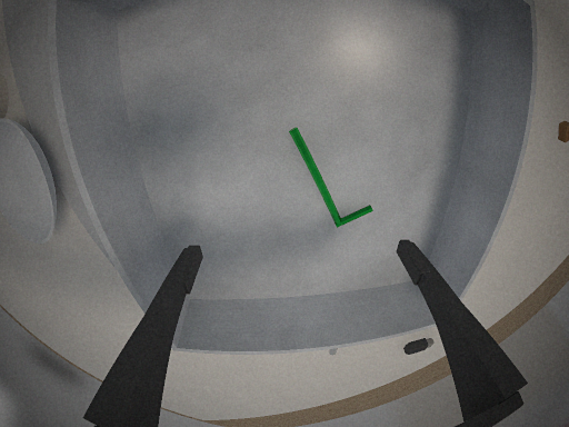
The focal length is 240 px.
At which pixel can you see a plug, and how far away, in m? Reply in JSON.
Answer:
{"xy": [418, 346], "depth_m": 0.279}

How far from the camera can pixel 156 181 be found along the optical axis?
0.141 meters

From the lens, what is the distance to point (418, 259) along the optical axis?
0.099 meters

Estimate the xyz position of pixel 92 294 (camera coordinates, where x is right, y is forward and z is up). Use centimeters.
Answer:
(-22.7, 20.9, -9.5)

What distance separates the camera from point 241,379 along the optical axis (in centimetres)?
32.6

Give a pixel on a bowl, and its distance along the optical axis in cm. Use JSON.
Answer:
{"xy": [26, 184], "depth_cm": 12.8}

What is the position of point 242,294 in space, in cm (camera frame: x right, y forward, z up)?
(-3.6, 19.9, -7.0)

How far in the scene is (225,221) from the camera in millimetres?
160

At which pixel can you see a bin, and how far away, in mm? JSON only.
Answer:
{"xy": [238, 177], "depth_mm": 144}

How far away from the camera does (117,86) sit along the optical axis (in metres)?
0.101

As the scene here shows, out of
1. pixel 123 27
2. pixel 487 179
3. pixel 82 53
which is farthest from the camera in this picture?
pixel 487 179

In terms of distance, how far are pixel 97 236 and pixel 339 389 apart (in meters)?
0.488

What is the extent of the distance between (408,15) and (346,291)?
0.714 ft

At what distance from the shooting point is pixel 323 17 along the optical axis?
0.096 meters

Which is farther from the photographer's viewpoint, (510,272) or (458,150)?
(510,272)

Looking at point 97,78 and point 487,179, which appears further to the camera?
point 487,179

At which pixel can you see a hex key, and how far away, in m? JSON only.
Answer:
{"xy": [321, 184], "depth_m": 0.143}

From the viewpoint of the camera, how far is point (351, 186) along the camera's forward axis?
5.91 inches

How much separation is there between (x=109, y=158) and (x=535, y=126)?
33.6 centimetres

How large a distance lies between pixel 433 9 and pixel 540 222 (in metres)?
0.306

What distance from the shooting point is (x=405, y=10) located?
9.1cm
